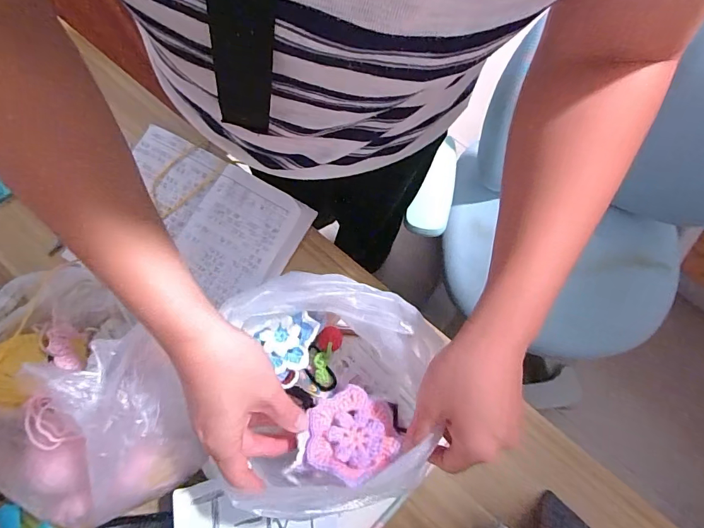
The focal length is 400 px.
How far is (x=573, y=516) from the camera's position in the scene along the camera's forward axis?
431 mm

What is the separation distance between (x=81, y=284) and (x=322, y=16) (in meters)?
0.409

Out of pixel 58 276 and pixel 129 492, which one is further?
pixel 58 276

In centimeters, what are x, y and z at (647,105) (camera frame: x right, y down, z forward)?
(19.4, -10.4, 26.3)

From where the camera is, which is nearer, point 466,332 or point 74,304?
point 466,332

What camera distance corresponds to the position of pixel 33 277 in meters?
0.454

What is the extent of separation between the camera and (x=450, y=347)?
0.978ft

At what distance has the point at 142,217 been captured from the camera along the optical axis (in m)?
0.274

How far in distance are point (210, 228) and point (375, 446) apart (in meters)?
0.320

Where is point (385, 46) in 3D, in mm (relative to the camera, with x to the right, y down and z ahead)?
(16, -106, 195)

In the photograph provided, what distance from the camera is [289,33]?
20.1 centimetres

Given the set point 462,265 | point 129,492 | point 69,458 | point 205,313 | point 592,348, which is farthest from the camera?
point 592,348

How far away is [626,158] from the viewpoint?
27.1cm

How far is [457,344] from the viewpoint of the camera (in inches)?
11.61

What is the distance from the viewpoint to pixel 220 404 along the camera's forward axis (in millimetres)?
279

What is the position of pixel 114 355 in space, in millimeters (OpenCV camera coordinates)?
(-184, 71, 315)

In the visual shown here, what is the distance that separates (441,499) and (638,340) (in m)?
0.552

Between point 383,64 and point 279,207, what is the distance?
32.7cm

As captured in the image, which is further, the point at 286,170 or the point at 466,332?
the point at 286,170

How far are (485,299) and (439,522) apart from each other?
293 mm

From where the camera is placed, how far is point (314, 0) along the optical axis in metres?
0.187

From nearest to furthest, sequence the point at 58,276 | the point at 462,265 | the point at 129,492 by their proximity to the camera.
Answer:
the point at 129,492 → the point at 58,276 → the point at 462,265

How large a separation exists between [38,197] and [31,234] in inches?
14.79
